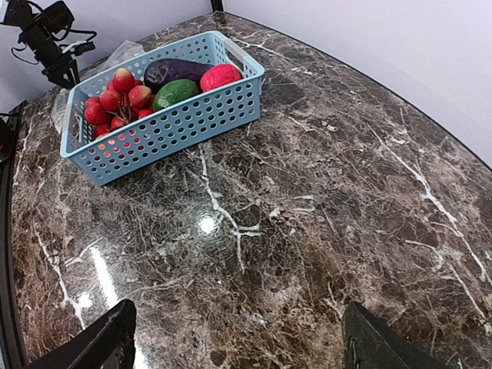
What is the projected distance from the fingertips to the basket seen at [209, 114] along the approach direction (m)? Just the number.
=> 0.288
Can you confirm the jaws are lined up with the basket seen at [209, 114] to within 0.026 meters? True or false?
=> false
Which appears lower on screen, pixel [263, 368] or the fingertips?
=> pixel [263, 368]
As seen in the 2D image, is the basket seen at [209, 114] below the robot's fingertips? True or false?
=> false
